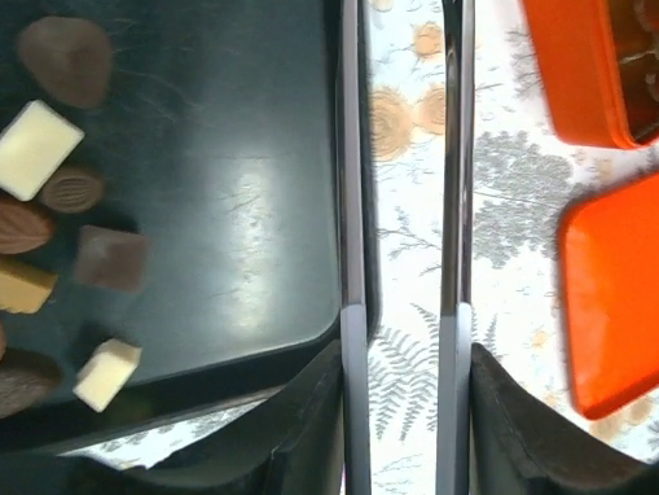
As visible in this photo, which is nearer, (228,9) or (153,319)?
(228,9)

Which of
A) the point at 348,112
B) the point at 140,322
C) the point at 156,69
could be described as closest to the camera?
the point at 348,112

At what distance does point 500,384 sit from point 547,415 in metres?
0.017

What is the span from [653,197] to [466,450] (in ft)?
1.190

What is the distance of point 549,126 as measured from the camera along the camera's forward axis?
13.86 inches

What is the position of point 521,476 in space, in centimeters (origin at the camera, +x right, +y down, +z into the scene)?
(2.4, 2.8, 6.5)

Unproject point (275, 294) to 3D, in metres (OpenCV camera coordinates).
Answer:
(-0.029, 0.026, 0.314)

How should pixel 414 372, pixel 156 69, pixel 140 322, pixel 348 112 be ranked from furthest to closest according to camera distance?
pixel 414 372
pixel 140 322
pixel 156 69
pixel 348 112

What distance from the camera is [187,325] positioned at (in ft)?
0.992

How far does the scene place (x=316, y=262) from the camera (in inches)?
12.54

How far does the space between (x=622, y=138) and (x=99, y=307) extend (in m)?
0.293

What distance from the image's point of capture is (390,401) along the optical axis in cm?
35.8

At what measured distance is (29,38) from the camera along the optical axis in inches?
9.33

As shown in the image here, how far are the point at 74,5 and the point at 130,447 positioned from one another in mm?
213

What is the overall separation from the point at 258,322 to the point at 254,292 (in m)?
0.017

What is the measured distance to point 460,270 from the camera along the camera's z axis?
120 mm

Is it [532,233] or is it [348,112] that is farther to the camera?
[532,233]

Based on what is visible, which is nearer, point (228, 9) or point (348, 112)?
point (348, 112)

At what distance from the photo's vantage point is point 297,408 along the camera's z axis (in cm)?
9.6

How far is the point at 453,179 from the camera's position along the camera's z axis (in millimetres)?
125

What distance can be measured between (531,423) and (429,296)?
0.268 m

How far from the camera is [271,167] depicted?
299 millimetres

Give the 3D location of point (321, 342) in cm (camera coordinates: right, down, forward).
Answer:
(-0.3, 5.6, 32.8)
